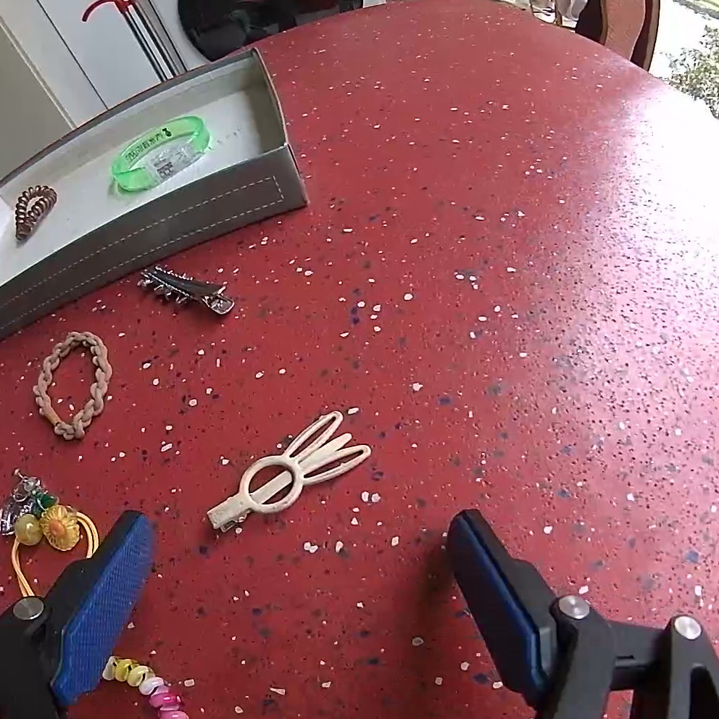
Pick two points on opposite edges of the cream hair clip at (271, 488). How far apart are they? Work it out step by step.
True size ≈ 5.5 cm
Edges: (212, 529), (350, 434)
Size in the image = √((350 - 212)² + (529 - 434)²) = 168 px
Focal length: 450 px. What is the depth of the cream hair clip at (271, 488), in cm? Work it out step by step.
Depth = focal length × true size / size in the image = 450 × 5.5 / 168 = 14.7 cm
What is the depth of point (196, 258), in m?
0.21
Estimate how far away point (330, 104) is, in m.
0.26
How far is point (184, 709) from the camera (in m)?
0.12
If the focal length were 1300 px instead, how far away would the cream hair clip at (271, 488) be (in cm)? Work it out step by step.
Depth = focal length × true size / size in the image = 1300 × 5.5 / 168 = 42.6 cm
